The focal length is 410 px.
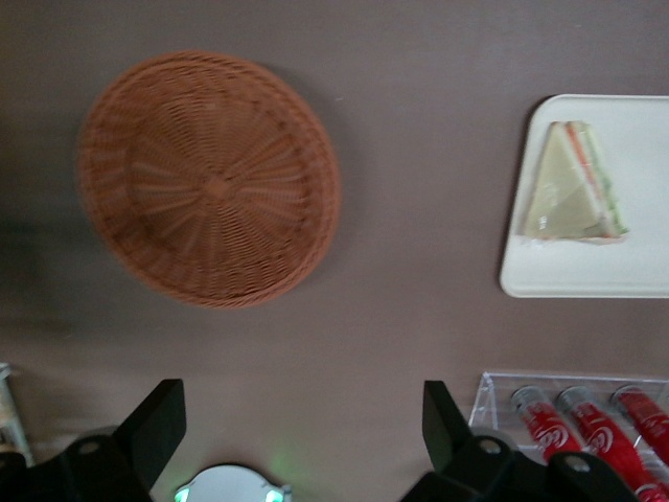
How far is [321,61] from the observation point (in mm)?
450

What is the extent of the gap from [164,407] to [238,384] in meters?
0.531

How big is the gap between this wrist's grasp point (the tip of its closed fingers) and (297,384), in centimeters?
49.4

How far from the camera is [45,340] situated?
59.3 centimetres

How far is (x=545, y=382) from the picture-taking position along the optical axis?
63.6 cm

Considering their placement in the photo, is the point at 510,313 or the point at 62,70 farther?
the point at 510,313

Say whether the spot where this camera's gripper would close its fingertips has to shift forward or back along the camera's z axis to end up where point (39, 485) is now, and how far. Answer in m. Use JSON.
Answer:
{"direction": "back", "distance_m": 0.066}

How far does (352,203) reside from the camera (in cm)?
51.6

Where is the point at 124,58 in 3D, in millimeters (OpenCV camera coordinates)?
(-235, -220, 446)

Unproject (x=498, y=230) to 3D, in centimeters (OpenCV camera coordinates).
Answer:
(21.2, -3.4, 53.5)

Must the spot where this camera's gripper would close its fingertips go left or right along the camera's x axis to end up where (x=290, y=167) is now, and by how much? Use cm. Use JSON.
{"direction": "left", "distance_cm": 4.4}

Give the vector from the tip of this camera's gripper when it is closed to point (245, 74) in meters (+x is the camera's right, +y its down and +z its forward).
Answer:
(-0.081, -0.235, 0.242)

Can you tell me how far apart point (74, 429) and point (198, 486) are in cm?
22.4

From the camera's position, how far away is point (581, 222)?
0.444 m

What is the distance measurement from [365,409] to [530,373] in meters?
0.266

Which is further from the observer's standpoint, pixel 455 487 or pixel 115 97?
pixel 115 97

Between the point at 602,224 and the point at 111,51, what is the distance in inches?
22.02

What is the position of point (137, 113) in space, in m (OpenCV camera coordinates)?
(-0.224, -0.160, 0.452)

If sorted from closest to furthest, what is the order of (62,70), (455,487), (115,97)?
(455,487)
(115,97)
(62,70)

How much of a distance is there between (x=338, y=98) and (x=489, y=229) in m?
0.257

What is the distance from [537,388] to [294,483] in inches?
17.67

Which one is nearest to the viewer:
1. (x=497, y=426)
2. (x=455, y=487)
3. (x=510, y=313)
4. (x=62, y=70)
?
(x=455, y=487)

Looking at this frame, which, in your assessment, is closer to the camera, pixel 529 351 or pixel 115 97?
pixel 115 97

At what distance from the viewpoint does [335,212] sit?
463mm

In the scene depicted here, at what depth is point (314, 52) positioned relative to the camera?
44.6 cm

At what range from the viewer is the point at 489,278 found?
1.847ft

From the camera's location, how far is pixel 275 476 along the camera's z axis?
0.714 meters
